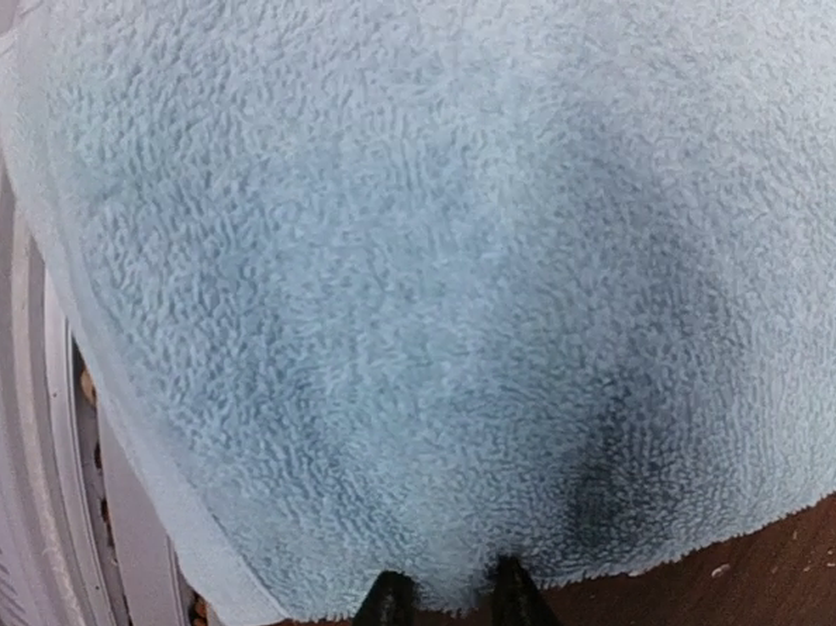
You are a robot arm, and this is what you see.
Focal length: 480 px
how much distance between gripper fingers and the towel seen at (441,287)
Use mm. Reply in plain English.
About 64 millimetres.
